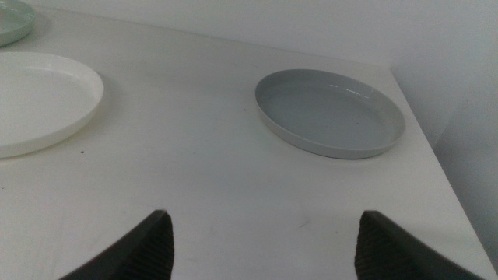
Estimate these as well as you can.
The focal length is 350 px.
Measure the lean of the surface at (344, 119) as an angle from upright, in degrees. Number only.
90
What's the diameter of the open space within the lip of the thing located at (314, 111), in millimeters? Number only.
178
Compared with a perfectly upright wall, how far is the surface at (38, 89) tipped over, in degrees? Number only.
90
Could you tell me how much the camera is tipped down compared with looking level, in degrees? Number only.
35
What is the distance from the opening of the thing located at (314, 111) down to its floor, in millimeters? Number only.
16
